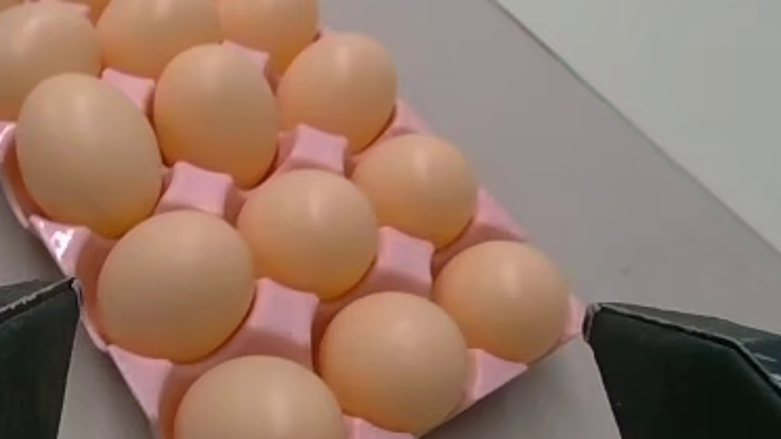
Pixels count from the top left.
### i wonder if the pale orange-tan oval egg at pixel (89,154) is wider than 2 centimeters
Yes.

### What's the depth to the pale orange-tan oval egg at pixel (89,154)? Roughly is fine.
About 23 centimeters.

